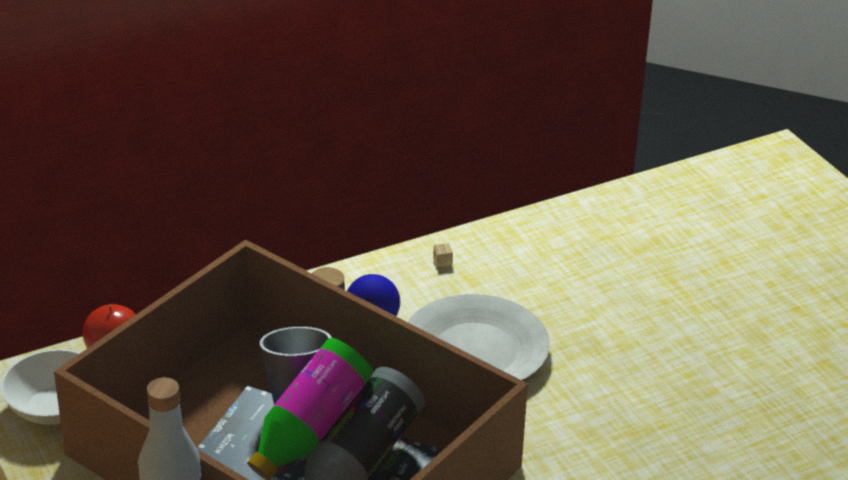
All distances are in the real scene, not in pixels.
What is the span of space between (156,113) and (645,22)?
2.625ft

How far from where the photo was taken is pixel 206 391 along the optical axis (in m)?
2.075

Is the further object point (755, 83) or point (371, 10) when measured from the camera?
point (755, 83)

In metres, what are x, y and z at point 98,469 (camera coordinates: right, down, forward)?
(-0.350, 0.247, 1.959)

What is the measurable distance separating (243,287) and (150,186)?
45.7cm

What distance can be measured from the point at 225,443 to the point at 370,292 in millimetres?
274

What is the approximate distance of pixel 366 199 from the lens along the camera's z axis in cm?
274.2

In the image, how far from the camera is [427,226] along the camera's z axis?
2.833m

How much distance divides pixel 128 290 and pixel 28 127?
0.332 meters

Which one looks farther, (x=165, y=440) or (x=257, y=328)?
(x=257, y=328)

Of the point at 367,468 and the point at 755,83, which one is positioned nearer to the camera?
the point at 367,468

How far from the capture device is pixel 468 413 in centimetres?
199.4

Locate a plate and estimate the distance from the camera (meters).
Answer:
(488, 330), 2.172 meters

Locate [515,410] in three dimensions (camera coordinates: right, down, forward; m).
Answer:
(0.096, 0.180, 1.922)

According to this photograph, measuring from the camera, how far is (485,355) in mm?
2135

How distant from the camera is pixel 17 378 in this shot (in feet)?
6.739

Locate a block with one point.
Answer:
(443, 255)

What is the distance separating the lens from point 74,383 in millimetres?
1905

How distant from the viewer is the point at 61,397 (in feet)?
6.350
